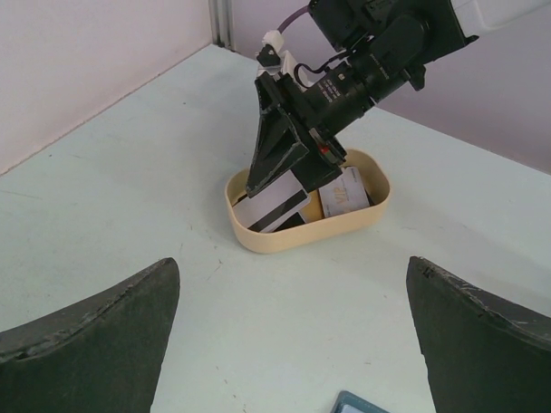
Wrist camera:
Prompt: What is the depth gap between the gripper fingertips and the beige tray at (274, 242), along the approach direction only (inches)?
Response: 6.4 in.

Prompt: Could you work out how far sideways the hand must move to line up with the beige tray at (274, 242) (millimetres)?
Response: 22 mm left.

